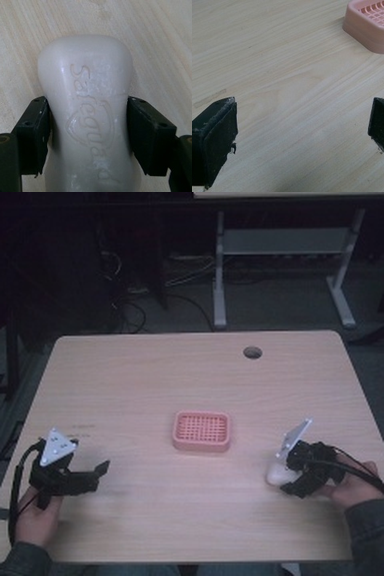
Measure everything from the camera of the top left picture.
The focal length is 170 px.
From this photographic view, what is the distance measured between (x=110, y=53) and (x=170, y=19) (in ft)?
0.233

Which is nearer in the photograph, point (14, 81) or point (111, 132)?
point (111, 132)

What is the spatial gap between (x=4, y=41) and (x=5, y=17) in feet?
0.052

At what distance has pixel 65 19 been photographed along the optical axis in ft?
0.368

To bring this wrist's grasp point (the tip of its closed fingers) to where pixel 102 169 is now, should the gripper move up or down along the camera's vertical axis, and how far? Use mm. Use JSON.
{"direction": "down", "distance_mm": 24}

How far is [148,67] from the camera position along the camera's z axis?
12.3cm

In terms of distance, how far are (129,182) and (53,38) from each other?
9.2 cm

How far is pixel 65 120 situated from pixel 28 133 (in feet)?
0.057

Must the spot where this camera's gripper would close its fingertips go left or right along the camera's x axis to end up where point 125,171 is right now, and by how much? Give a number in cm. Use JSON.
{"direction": "right", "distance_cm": 2.0}

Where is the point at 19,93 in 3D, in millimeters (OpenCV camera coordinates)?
(-49, -1, 105)

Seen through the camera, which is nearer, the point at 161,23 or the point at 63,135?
the point at 63,135

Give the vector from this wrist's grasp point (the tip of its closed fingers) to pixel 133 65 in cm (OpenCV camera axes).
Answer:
(3.3, -2.7, 0.8)

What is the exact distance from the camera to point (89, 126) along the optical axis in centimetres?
7.5

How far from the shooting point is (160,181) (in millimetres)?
105

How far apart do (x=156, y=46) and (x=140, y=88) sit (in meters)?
0.030

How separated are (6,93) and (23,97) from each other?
11mm

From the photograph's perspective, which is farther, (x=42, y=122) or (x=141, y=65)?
(x=141, y=65)

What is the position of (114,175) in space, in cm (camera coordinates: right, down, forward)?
(0.7, 3.3, 7.4)

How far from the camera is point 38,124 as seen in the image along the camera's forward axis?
0.068 metres

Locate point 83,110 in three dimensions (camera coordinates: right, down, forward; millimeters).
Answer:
(-6, 6, 75)

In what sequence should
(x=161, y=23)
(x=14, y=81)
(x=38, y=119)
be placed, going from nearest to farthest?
1. (x=38, y=119)
2. (x=14, y=81)
3. (x=161, y=23)

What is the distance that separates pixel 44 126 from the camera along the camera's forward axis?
0.075m

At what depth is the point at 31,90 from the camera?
107 mm

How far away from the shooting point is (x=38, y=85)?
0.353 ft

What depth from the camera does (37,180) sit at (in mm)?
90

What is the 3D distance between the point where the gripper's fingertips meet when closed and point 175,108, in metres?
0.062

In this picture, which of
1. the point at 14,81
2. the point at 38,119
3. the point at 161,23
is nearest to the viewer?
the point at 38,119
